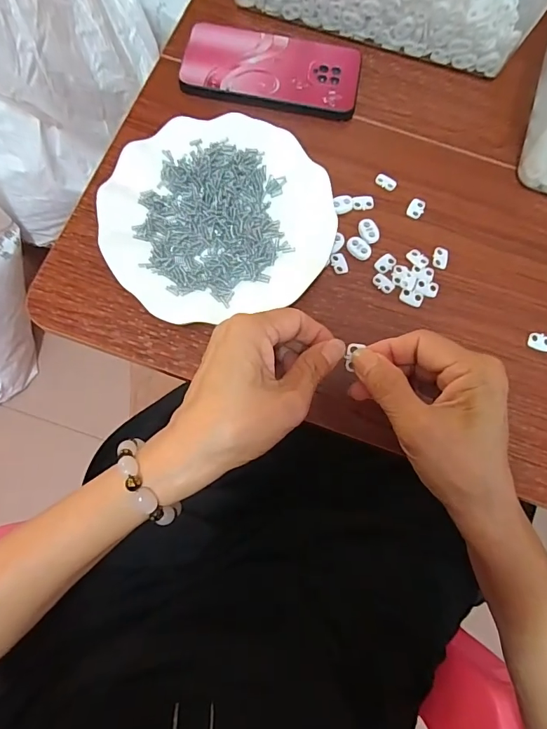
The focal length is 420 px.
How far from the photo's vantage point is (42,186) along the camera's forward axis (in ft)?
2.18

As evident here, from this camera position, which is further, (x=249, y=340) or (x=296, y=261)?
(x=296, y=261)

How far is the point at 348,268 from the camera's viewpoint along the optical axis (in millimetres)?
357

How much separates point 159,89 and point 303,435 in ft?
1.19

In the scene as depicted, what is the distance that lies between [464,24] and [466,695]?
22.65 inches

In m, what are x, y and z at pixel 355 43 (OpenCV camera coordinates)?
(0.082, -0.319, 0.421)

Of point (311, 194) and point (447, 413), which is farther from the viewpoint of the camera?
point (311, 194)

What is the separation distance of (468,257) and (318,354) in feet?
0.63

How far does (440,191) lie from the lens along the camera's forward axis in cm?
38.2

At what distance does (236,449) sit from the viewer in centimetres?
23.0

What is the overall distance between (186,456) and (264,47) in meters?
0.40

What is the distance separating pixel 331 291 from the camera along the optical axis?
35.9cm

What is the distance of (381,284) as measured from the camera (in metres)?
0.35

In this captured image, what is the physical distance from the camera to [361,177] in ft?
1.25

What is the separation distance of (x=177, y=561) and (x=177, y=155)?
358 millimetres

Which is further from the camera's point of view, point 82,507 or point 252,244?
point 252,244

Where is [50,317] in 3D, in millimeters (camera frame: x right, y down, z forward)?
(-175, -37, 334)

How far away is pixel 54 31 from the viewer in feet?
1.75

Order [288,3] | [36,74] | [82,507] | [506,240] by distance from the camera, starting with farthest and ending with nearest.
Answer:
[36,74] > [288,3] > [506,240] > [82,507]

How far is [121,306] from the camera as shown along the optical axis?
34.4cm

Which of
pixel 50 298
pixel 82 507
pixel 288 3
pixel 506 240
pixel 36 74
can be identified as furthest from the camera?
pixel 36 74

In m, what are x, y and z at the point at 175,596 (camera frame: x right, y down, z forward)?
(-0.084, 0.199, 0.365)

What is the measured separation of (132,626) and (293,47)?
1.751ft
